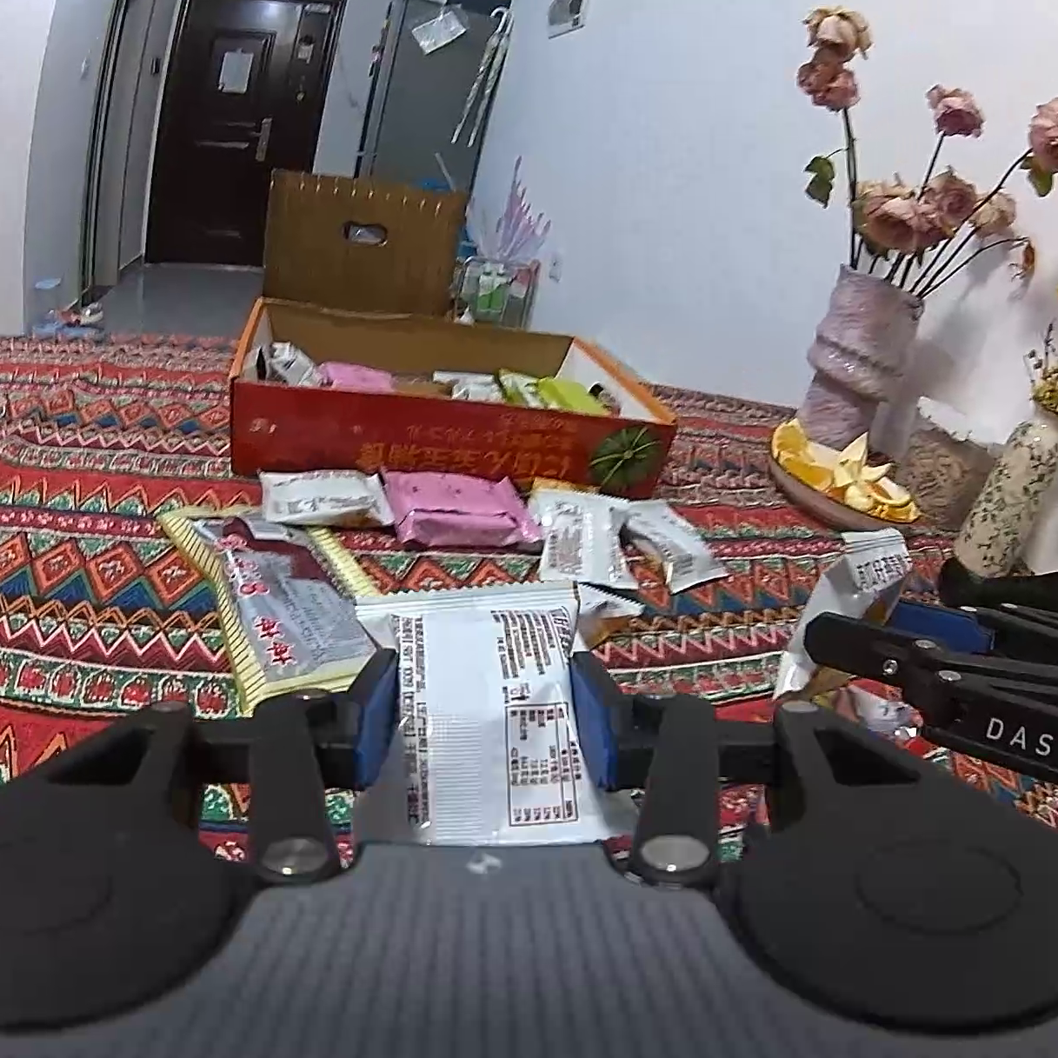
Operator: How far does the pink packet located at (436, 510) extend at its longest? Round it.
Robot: The object referred to as the pink packet located at (436, 510) is roughly 9 cm long.
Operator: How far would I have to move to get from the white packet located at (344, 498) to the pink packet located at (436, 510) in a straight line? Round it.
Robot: Measured point to point, the white packet located at (344, 498) and the pink packet located at (436, 510) are 6 cm apart.
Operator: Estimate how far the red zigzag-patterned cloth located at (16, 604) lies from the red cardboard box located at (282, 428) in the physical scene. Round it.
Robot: The Euclidean distance from the red cardboard box located at (282, 428) to the red zigzag-patterned cloth located at (16, 604) measures 20 cm.
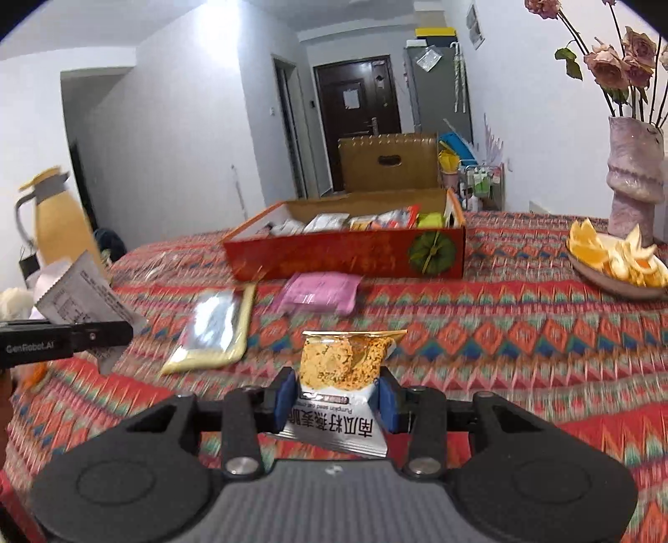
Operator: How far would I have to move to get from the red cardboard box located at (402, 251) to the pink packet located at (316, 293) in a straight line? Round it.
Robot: Measured point to point, the red cardboard box located at (402, 251) and the pink packet located at (316, 293) are 11 cm apart.
